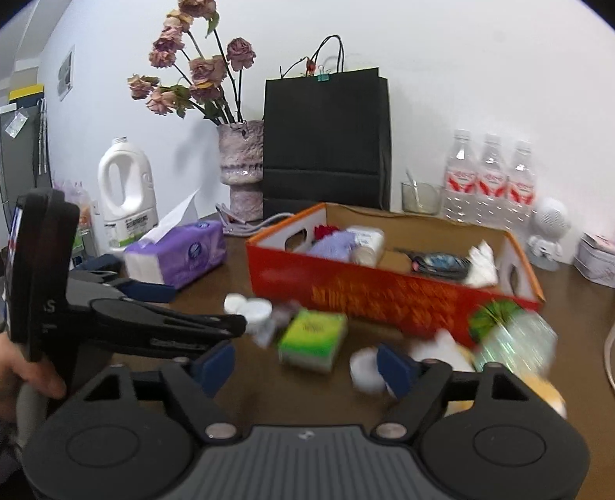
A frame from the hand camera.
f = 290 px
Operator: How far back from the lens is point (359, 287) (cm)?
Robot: 28.3 centimetres
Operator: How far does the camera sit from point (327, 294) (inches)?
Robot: 12.0 inches
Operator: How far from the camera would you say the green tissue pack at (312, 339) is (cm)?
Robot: 25.1 centimetres
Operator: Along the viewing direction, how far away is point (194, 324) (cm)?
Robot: 16.5 centimetres
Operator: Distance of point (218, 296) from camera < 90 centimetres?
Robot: yes
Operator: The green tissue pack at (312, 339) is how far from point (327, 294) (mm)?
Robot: 66 millimetres
